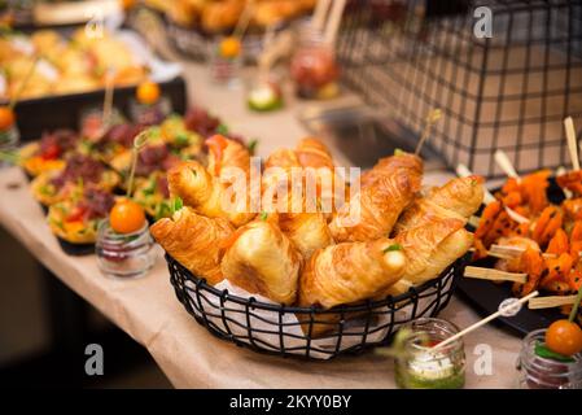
Question: Give me the range from the camera to the appetizer plate at pixel (x=500, y=292). No need to be exact.
Answer: approx. 1067 millimetres

Question: What's the camera's distance to the black wire basket at pixel (x=309, y=319)? No need to be exact.
Answer: approx. 974 millimetres

Question: Okay, the croissant at pixel (x=350, y=272) versus the glass jar at pixel (x=314, y=66): which one's closer to the camera?
Answer: the croissant

Question: How far does the camera sit from the skewer stick at pixel (x=484, y=322)? No need to be exact.
Answer: approx. 931 millimetres

